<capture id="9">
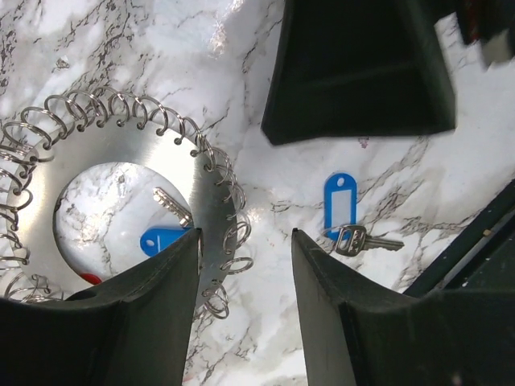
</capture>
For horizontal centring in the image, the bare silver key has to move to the left.
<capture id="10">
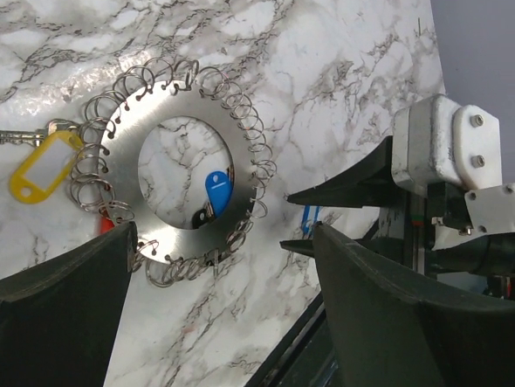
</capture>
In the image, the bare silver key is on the left.
